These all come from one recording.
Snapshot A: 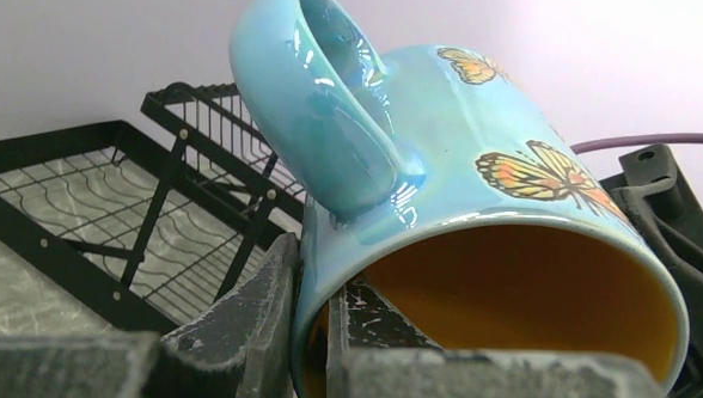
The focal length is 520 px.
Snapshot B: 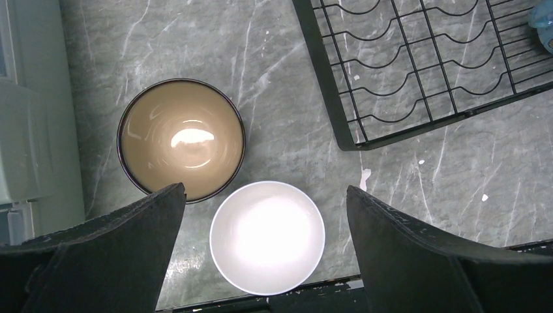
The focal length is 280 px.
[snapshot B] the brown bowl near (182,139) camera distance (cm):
32.9
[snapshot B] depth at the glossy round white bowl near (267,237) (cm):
34.2
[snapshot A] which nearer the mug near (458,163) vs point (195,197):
mug near (458,163)
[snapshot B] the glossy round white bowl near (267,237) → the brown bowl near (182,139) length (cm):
15.4
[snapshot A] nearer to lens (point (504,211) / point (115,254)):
point (504,211)
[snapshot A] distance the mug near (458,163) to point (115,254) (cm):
59.2
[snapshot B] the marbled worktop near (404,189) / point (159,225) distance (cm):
33.7
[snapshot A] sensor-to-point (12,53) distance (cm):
60.9
